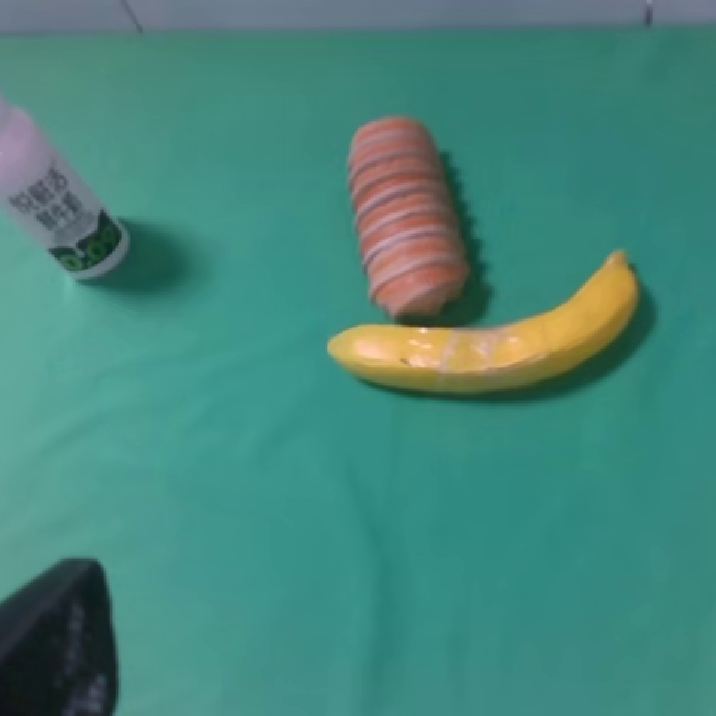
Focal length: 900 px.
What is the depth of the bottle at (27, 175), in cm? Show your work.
Real size ≈ 4.6 cm
Edges: (0, 203), (55, 148)
Apparent size = √((55 - 0)² + (203 - 148)²) = 78 px
Distance = focal length · real size / apparent size = 900 · 4.6 / 78 = 53.1 cm
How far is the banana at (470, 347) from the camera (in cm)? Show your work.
Real size ≈ 16.2 cm
Edges: (364, 378), (638, 299)
Apparent size = √((638 - 364)² + (378 - 299)²) = 285 px
Distance = focal length · real size / apparent size = 900 · 16.2 / 285 = 51.2 cm
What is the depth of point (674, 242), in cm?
54.7
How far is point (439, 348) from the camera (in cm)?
50.6
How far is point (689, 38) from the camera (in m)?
0.62
